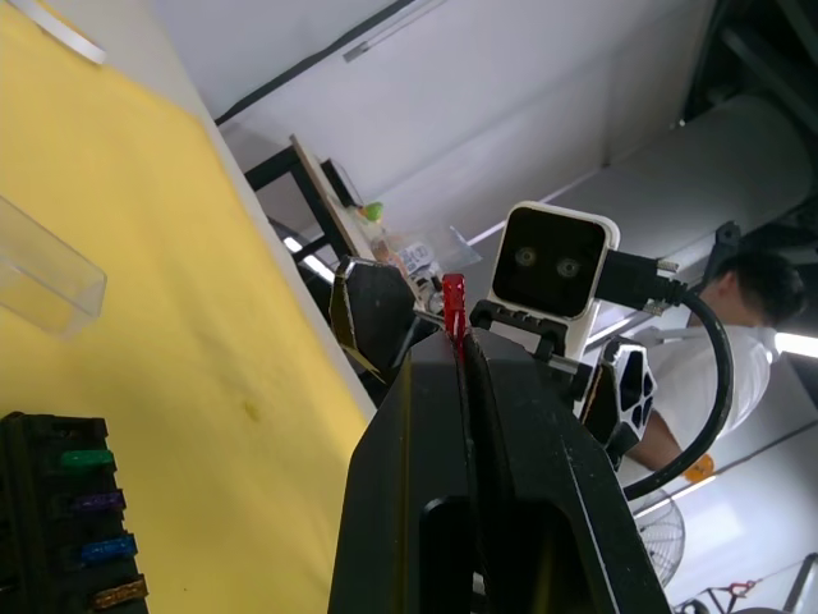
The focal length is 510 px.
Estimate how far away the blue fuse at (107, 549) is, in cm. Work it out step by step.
True span ≈ 1.7 cm
Opposite edges: (81, 555), (135, 544)
Span in pixels = √((135 − 81)² + (555 − 544)²) = 55 px
Depth = focal length × true span / span in pixels = 510 × 1.7 / 55 = 15.8 cm
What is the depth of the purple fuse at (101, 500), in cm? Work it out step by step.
True span ≈ 1.6 cm
Opposite edges: (71, 503), (122, 499)
Span in pixels = √((122 − 71)² + (503 − 499)²) = 51 px
Depth = focal length × true span / span in pixels = 510 × 1.6 / 51 = 16.0 cm
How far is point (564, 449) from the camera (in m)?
0.064
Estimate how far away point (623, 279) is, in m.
0.205
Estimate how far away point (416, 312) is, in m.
0.211
